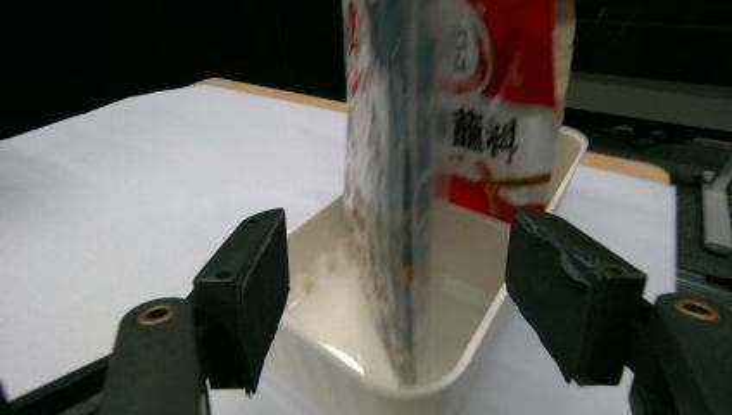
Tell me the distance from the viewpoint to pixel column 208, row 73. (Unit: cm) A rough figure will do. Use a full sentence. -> The range from the camera to pixel column 208, row 73 is 154 centimetres.
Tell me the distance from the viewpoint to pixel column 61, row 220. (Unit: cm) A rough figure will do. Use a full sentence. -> The range from the camera to pixel column 61, row 220 is 36 centimetres.
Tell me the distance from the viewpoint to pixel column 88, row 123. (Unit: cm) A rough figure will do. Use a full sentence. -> The range from the camera to pixel column 88, row 123 is 55 centimetres.
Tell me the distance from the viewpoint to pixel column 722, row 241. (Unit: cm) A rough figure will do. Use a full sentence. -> The range from the camera to pixel column 722, row 241 is 119 centimetres.
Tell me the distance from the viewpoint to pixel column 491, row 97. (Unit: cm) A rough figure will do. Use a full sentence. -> The range from the camera to pixel column 491, row 97 is 21 centimetres.
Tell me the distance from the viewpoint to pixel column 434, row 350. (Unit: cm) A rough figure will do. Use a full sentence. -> The range from the camera to pixel column 434, row 350 is 23 centimetres.
